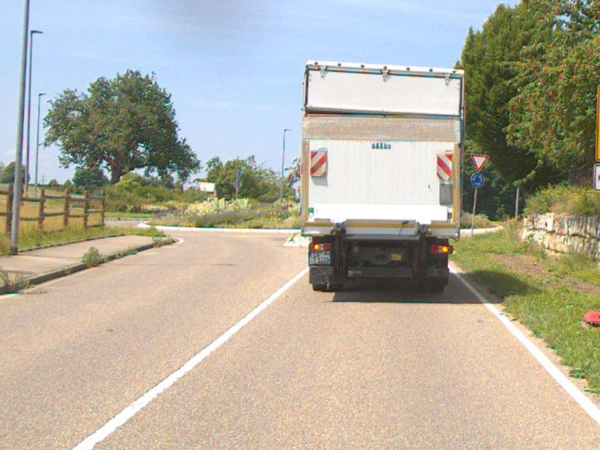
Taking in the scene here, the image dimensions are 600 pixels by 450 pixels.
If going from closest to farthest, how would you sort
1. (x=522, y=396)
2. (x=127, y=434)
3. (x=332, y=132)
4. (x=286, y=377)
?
(x=127, y=434), (x=522, y=396), (x=286, y=377), (x=332, y=132)

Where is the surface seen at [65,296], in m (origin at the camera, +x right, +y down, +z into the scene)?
(-3.70, 1.08, 19.59)

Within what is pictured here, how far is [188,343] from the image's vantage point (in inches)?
542

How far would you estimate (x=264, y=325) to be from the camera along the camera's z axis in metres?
15.6

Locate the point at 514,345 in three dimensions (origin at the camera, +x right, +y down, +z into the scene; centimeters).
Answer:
(244, 131, 1357)

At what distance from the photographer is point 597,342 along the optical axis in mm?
12843

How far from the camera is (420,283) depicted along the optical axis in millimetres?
20892

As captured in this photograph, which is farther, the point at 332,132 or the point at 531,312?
the point at 332,132

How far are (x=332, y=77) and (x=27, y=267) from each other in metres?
8.60

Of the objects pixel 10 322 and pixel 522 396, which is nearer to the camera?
pixel 522 396

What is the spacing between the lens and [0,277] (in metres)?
21.5

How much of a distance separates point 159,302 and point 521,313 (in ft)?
18.2

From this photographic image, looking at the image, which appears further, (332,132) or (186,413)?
(332,132)

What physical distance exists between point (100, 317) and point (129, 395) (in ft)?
21.9

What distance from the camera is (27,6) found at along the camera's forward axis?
27.7 meters

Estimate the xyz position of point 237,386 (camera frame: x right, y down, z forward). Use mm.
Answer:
(-531, 1326, 10532)

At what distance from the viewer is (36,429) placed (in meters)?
8.49

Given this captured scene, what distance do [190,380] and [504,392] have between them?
9.18 ft

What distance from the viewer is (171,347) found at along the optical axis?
13.3 m

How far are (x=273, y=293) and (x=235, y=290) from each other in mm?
1009

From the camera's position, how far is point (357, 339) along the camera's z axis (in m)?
14.2

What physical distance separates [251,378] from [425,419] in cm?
251

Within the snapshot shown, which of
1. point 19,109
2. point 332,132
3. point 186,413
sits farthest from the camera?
point 19,109
